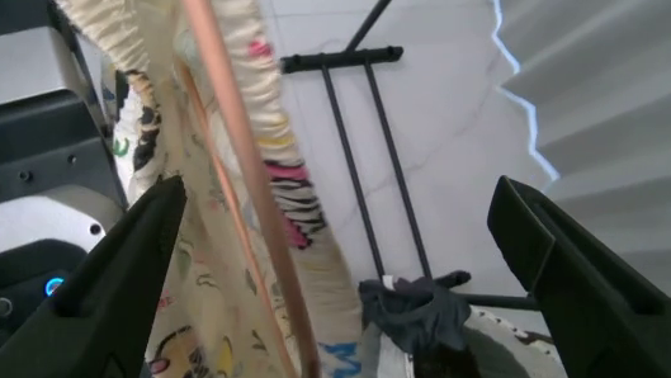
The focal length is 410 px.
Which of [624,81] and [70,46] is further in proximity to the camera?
[624,81]

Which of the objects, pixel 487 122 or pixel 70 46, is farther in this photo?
pixel 487 122

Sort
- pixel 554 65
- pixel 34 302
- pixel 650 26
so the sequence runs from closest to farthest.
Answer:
pixel 34 302, pixel 650 26, pixel 554 65

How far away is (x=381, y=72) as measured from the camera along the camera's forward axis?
1.278m

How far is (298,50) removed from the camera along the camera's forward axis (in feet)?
3.915

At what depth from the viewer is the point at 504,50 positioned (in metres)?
1.471

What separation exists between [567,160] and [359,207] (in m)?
0.709

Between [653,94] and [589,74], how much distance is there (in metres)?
0.195

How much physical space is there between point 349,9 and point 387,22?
0.132 metres

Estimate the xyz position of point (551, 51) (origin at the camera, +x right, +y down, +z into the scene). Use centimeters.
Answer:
(66.5, -42.6, 132.5)

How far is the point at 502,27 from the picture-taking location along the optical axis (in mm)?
1463

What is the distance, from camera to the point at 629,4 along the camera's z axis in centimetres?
111.0

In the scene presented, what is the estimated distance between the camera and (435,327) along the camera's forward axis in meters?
0.653

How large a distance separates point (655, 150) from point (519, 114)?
41.3 cm

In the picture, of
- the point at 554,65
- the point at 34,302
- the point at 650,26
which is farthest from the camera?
the point at 554,65

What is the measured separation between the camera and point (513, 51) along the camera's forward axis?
4.776 ft

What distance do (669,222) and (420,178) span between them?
62.8cm

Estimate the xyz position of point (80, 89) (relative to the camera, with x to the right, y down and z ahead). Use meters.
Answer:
(-0.192, -0.075, 0.298)

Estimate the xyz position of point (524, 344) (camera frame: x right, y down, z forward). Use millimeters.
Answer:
(344, 284, 765)

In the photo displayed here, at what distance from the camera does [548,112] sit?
1392 mm

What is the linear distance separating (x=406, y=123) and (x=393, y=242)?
36.7cm

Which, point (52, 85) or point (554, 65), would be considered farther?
point (554, 65)

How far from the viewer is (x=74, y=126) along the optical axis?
0.300m
